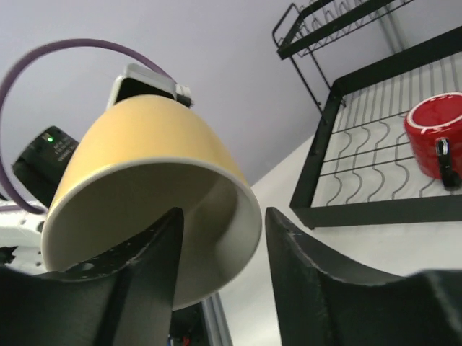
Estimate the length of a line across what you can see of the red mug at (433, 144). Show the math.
Real size: about 10.9 cm
Endpoints: (433, 96), (433, 177)
Size in the image = 177 - 96 = 81 px
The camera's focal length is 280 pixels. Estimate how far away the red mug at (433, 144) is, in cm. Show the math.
Distance from the camera = focal length * real size / size in the image = 280 * 10.9 / 81 = 37.7 cm
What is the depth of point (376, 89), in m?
0.64
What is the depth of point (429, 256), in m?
0.35
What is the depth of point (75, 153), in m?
0.13
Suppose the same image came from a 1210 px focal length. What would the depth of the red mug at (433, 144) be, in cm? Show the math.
Distance from the camera = focal length * real size / size in the image = 1210 * 10.9 / 81 = 162.8 cm
